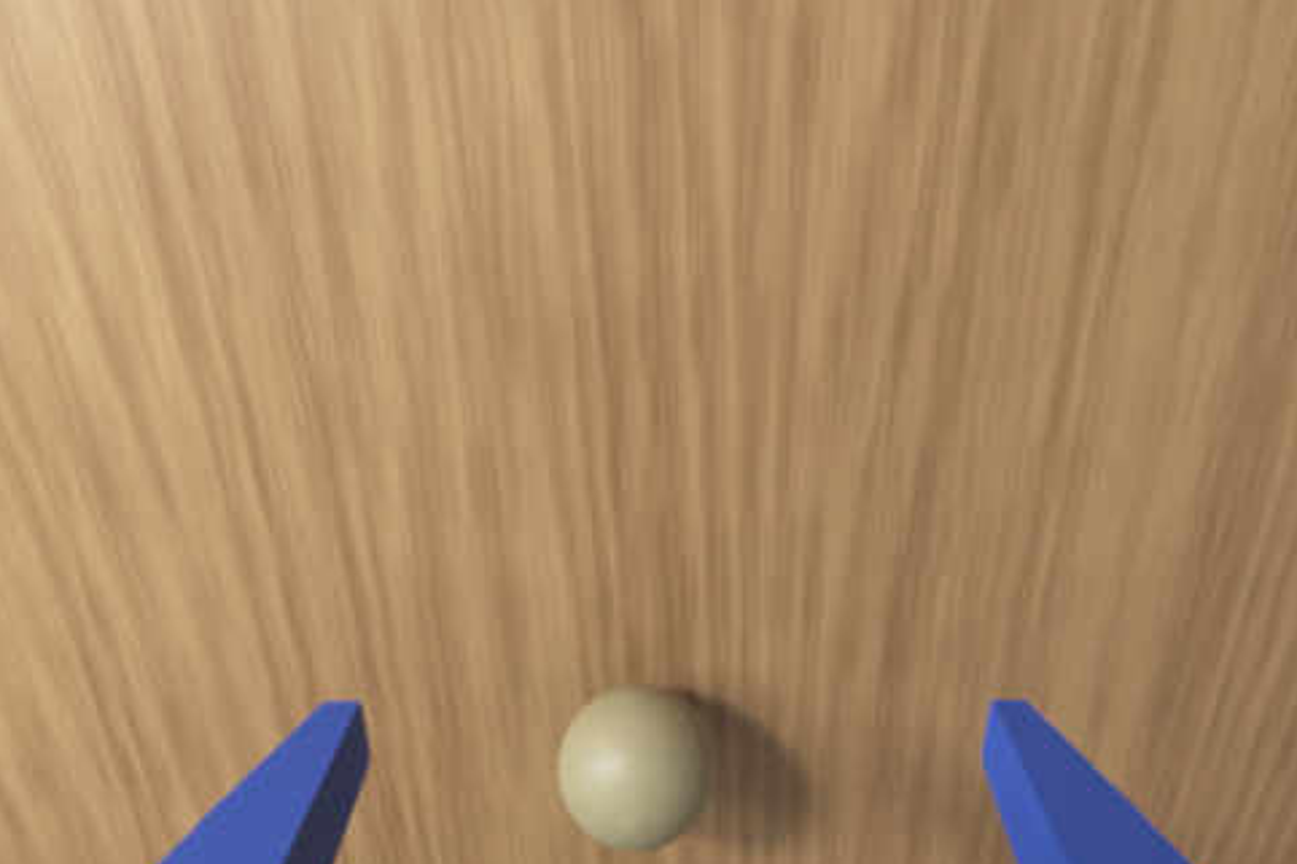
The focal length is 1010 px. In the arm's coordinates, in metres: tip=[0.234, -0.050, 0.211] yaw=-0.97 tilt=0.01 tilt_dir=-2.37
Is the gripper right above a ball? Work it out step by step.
Ball: at (639, 768)
Spot straight below the gripper: (678, 418)
Error right in the picture ≈ -0.010 m
Error up in the picture ≈ -0.085 m
Picture right, in the arm's axes = (cos(yaw), sin(yaw)) = (cos(-0.97), sin(-0.97)) = (0.565, -0.825)
Picture up, in the arm's axes = (-sin(yaw), cos(yaw)) = (0.825, 0.565)
Move = error right × picture right + error up × picture up = -0.010 × (0.565, -0.825) + (-0.085) × (0.825, 0.565) = (-0.076, -0.040) m
Target = tip + move = (0.234, -0.050) + (-0.076, -0.040) = (0.158, -0.090) m
Length of the move = √((-0.076)² + (-0.040)²) = 0.086 m
Lined up (within 0.02 m)? 0.086 ≥ 0.02, so no
